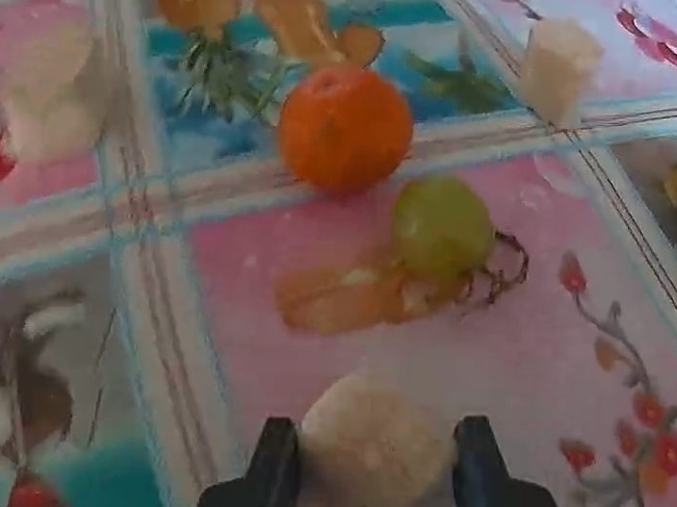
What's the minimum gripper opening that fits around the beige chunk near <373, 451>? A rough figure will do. about 3 centimetres
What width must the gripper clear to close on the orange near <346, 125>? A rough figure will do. about 3 centimetres
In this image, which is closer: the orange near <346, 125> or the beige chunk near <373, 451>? the beige chunk
